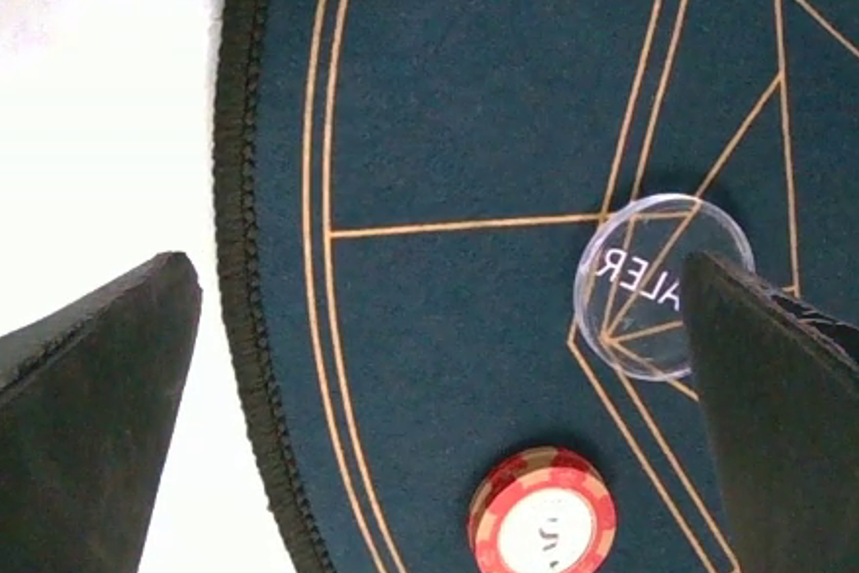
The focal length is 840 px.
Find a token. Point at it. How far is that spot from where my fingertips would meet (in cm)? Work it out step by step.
Where the fingertips would meet: pixel (430, 274), depth ≈ 14.9 cm
Token: pixel (544, 509), depth ≈ 22.3 cm
Ahead = object depth - fingertip depth = 22.3 - 14.9 = 7.4 cm
Right of the fingertips ≈ 2.9 cm
Down from the fingertips ≈ 7.1 cm
Distance = √(ahead² + right² + down²) = √(7.4² + 2.9² + 7.1²) = 10.7 cm
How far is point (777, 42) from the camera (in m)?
0.221
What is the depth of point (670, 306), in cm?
22.5
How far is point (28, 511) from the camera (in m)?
0.090
